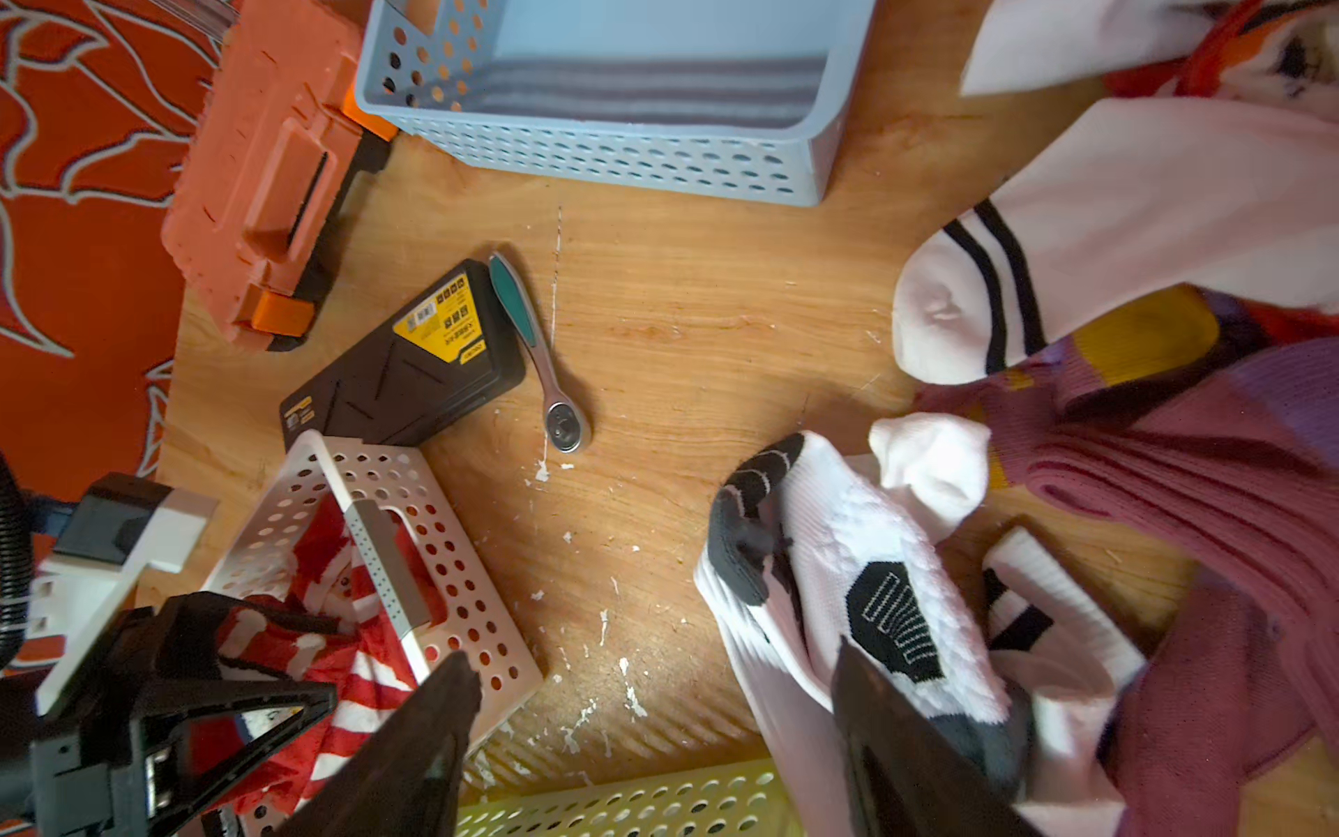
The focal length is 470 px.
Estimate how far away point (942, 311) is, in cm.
19.4
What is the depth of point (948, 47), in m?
0.231
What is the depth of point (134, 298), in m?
0.562
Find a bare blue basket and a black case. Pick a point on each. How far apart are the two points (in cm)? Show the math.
Bare blue basket: at (694, 97), depth: about 28.5 cm
Black case: at (388, 393), depth: about 35.8 cm
Offset across the image: about 28.2 cm
Depth offset = 35.8 - 28.5 = 7.3 cm
Total distance = sqrt(offset across the image^2 + depth offset^2) = sqrt(28.2^2 + 7.3^2) = 29.1 cm
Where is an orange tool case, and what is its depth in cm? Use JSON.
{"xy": [281, 149], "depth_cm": 38.3}
